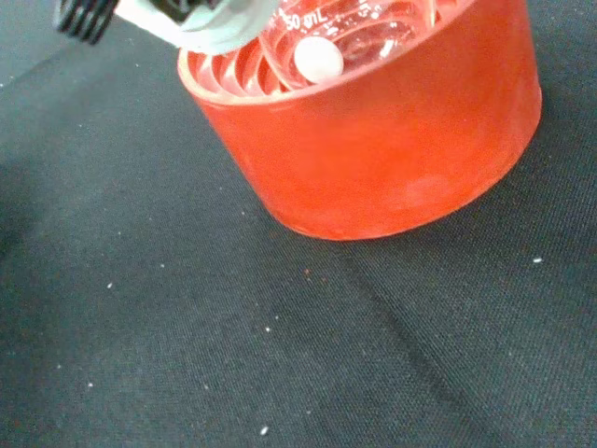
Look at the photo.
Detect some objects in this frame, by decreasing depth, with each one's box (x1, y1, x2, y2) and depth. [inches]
1. white ball: [294, 36, 344, 84], 5.7 in
2. red plastic bowl: [178, 0, 541, 240], 5.3 in

